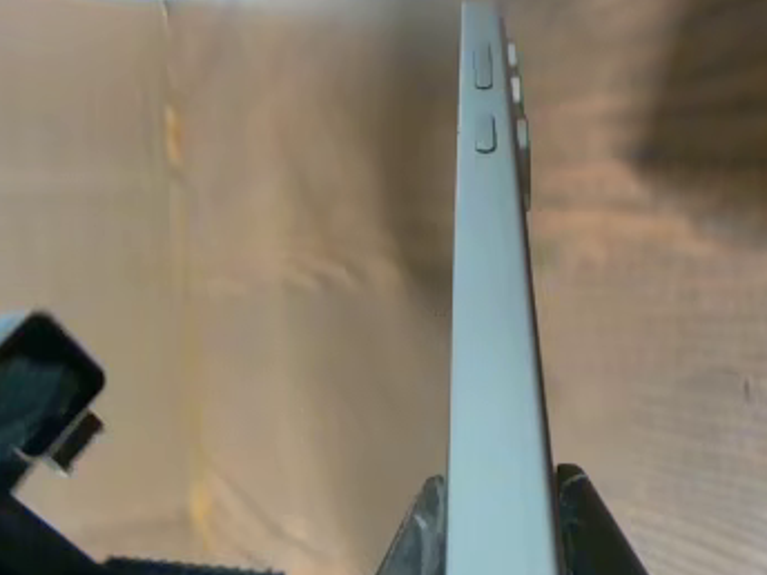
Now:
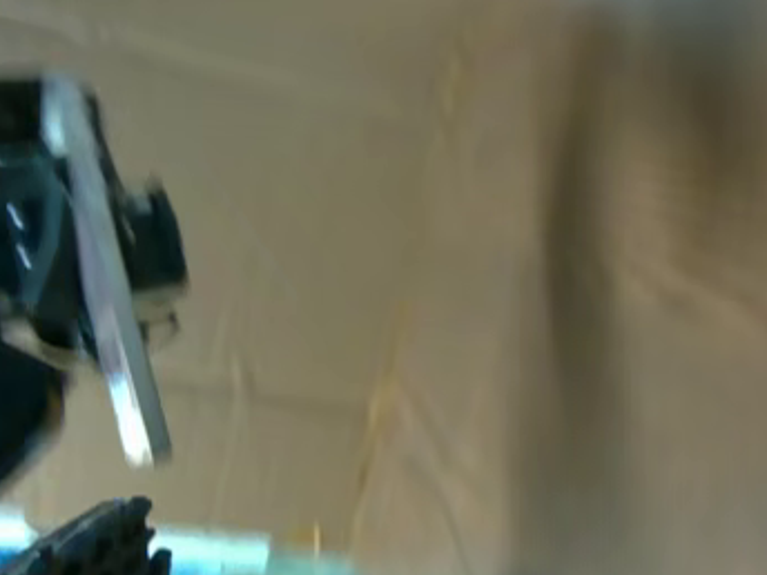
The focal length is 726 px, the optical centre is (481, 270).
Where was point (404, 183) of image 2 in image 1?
[151, 255]
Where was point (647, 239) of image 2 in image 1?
[384, 215]
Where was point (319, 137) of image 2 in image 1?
[30, 232]
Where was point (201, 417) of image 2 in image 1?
out of view
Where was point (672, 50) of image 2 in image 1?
[348, 7]
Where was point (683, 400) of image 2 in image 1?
hidden
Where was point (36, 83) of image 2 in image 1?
moved
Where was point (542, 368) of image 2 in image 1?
[333, 397]
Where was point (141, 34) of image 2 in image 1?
out of view
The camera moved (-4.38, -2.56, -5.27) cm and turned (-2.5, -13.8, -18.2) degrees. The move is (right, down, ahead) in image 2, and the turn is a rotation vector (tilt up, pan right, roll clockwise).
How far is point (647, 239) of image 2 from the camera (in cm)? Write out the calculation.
In image 1: (384, 215)
Lens distortion: small
With the camera's turn undone = (384, 215) rotated by (2.5, 13.8, 18.2) degrees = (584, 183)
Shift in x = 584 - 647 = -63 px
Pixels from centre = 584 - 481 = 103 px
Depth = (focal length * move right - pixels from centre * move ahead) / shift = (726 * (-4.38) - 103 * (-5.27)) / (-63) = (-3179.88 - (-542.81)) / (-63) = -2637.07 / (-63) = 41.9 cm
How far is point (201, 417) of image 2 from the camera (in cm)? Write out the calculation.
In image 1: out of view, so can't triangulate
Estimated depth ~ 91.6 cm
